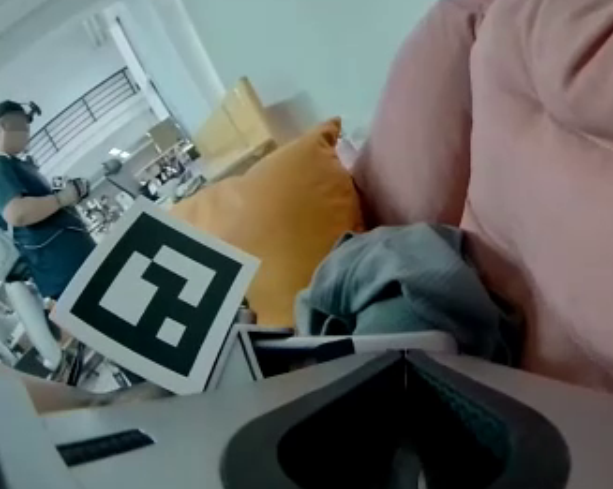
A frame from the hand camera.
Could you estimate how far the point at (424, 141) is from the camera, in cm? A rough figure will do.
26 cm
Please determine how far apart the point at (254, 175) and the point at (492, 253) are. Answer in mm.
291 mm
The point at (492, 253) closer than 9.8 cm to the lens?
No
